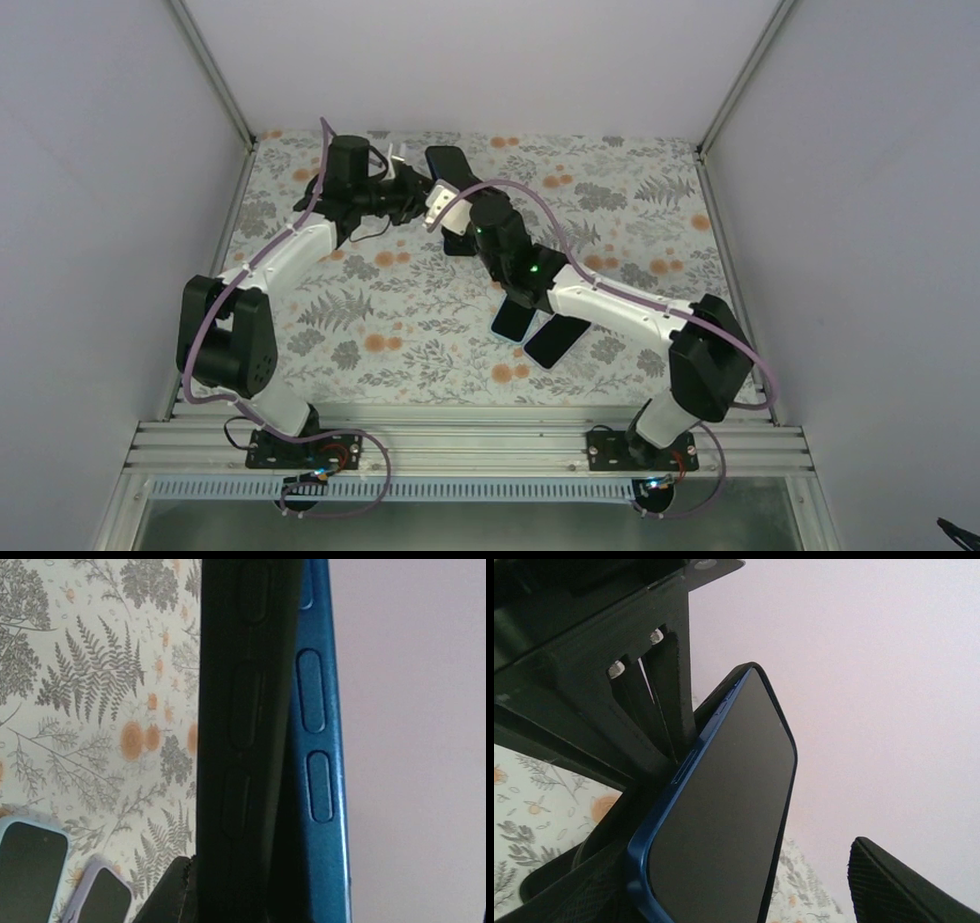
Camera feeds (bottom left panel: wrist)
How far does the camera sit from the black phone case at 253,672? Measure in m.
0.058 m
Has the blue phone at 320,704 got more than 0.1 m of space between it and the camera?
no
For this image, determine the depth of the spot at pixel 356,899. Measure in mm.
776 mm
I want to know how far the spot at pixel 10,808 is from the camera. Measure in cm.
33.0 cm
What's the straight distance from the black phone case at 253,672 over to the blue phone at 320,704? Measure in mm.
20 mm
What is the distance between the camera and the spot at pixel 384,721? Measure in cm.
73.4 cm
